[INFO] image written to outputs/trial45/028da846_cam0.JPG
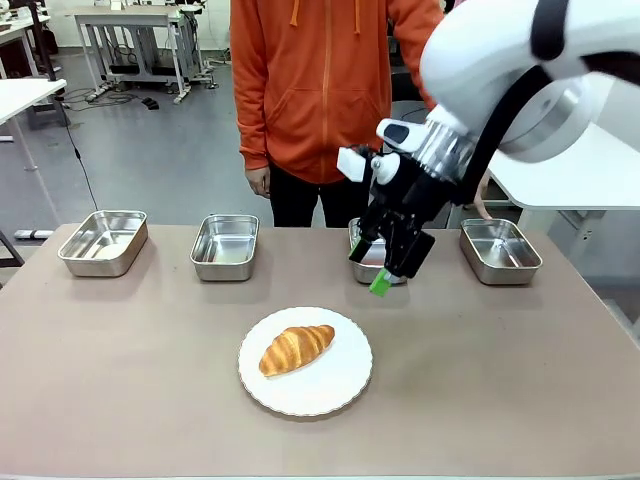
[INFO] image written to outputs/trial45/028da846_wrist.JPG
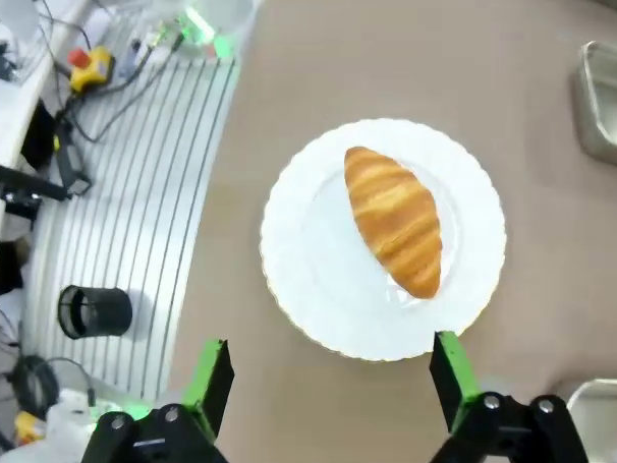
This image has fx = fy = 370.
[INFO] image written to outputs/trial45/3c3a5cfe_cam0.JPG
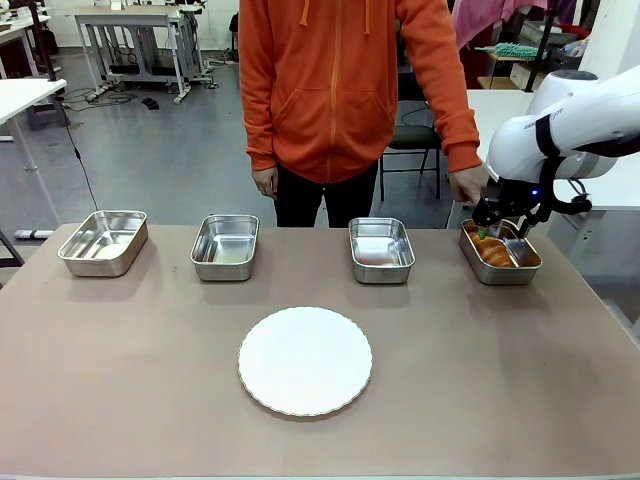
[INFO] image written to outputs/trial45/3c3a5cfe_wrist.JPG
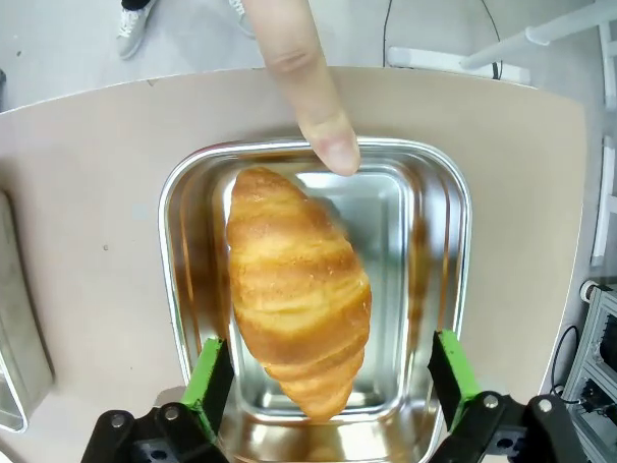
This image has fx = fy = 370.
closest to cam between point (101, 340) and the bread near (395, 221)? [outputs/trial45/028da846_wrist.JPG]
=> The bread near (395, 221) is closer.
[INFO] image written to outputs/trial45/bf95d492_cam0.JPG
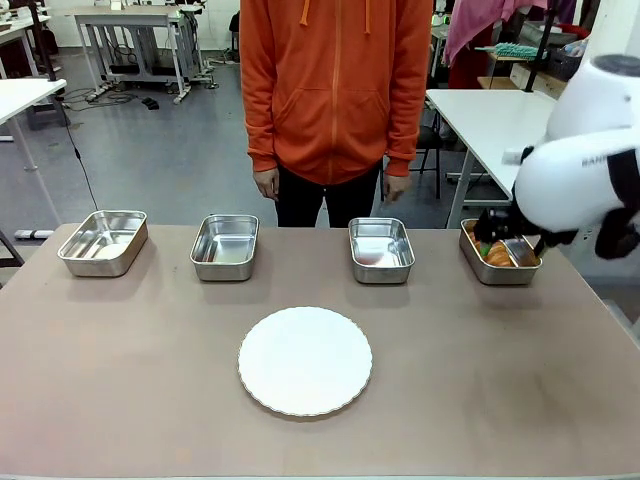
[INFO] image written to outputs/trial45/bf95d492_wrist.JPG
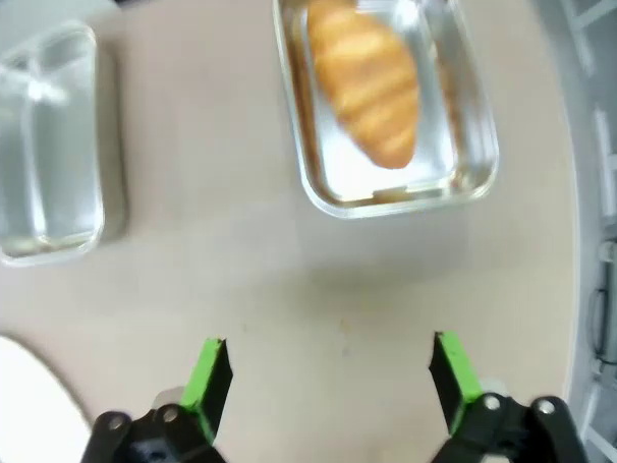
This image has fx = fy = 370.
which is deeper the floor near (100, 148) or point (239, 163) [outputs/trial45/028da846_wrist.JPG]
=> Looks like the floor near (100, 148).
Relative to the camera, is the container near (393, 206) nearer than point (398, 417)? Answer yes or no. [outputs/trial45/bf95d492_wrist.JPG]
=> Yes
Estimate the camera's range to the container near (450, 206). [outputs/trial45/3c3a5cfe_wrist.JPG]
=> I'd say 14.9 cm.
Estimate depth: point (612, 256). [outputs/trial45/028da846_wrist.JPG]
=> 27.6 cm, roughly.
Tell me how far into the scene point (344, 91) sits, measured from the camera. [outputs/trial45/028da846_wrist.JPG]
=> Depth: 37.0 cm.
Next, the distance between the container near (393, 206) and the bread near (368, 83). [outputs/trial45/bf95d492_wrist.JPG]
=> ~8.0 cm
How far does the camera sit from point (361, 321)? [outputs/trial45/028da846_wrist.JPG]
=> It's 31.3 cm away.
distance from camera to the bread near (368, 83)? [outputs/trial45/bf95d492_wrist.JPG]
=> 22.1 cm.
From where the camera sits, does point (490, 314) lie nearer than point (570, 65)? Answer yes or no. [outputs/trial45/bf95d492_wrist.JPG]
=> Yes
